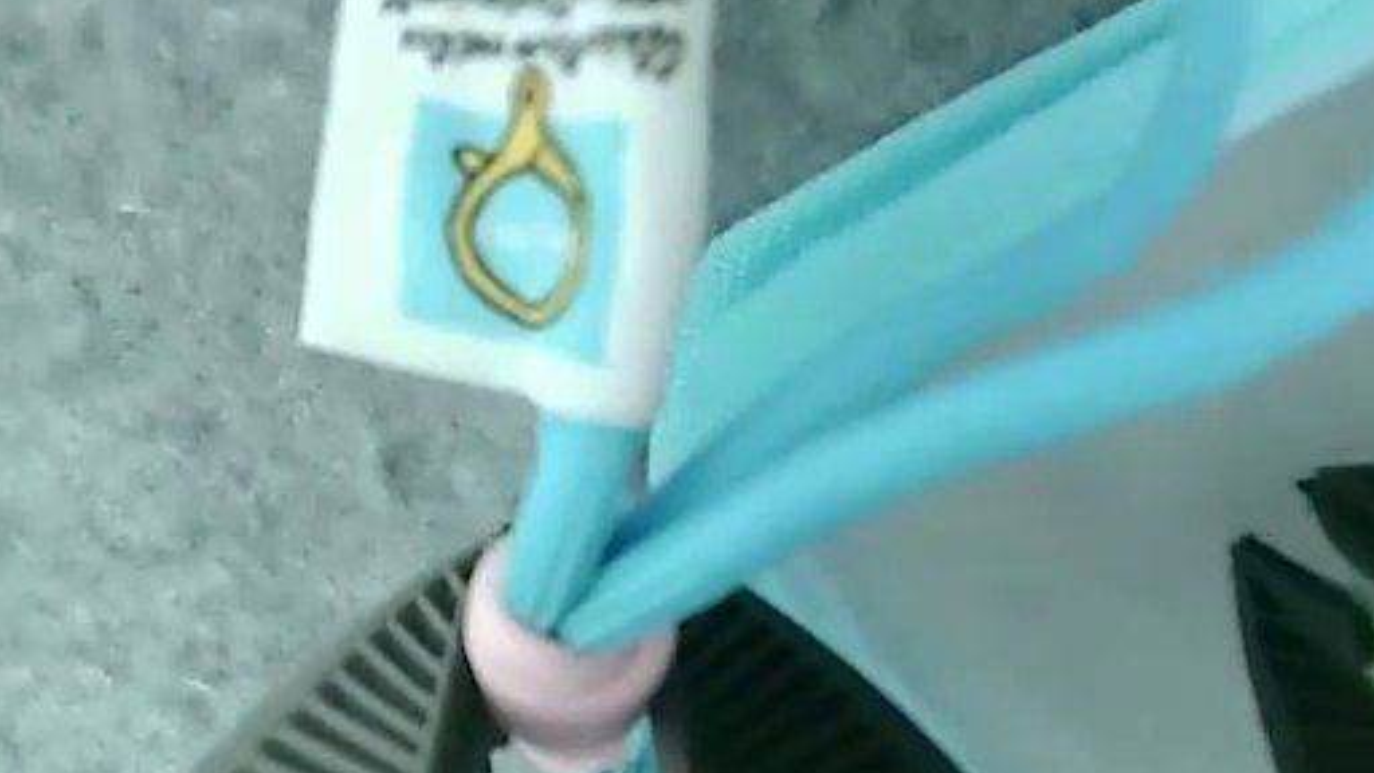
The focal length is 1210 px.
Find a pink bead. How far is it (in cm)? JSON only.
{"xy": [567, 704], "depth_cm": 10.4}
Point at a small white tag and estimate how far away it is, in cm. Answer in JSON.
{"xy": [508, 232], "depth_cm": 8.6}
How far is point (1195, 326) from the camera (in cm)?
9.3
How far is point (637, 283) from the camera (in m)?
0.09
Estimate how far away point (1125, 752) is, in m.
0.16
